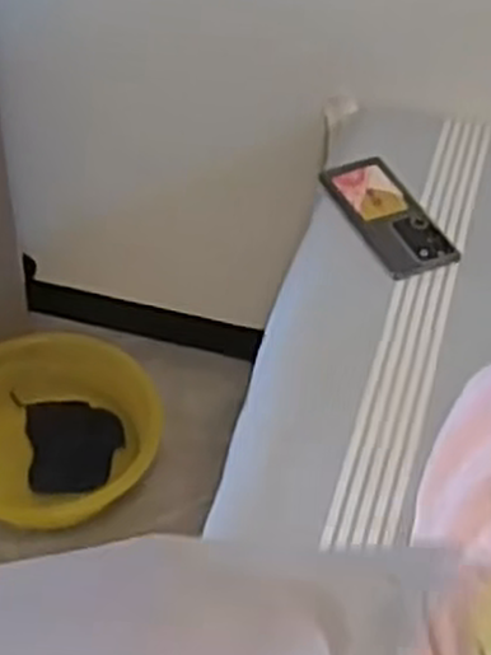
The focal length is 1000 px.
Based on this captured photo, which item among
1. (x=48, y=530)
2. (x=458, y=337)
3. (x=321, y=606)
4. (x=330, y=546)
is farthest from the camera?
(x=48, y=530)

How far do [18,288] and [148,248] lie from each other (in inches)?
9.84

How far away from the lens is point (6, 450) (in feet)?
4.329

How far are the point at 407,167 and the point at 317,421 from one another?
0.364 metres

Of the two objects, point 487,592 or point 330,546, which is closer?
point 487,592

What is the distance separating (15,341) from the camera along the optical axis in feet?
4.462

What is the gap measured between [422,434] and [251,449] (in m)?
0.140

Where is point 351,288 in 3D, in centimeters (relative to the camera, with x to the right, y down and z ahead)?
(9.8, -3.7, 94.1)

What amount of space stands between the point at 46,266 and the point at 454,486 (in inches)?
33.58

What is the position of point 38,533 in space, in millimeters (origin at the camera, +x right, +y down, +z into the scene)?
(-263, 262, 1267)

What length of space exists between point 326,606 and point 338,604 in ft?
0.034

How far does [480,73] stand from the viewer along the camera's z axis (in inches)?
54.49

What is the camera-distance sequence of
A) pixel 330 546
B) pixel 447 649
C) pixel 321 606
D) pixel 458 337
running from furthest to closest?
pixel 458 337 > pixel 330 546 > pixel 447 649 > pixel 321 606

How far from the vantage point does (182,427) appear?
140.7cm

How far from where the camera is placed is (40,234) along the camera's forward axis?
1455 millimetres

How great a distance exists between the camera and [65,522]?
127.5cm

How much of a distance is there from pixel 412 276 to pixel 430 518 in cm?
27.6

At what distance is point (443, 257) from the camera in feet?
3.201

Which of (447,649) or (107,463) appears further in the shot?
(107,463)

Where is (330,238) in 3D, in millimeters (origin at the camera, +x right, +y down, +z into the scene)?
(81, -86, 976)

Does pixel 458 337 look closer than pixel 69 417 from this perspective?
Yes

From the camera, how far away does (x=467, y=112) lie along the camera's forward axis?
140.6cm

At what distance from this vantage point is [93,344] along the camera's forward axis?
1339mm
